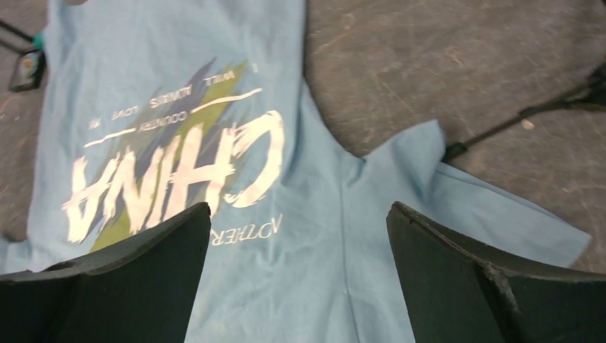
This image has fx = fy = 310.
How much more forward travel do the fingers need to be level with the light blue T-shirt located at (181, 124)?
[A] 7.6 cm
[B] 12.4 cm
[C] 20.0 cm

C

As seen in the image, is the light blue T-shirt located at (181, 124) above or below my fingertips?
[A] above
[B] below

A

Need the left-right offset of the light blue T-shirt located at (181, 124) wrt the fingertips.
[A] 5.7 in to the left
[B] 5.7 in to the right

A

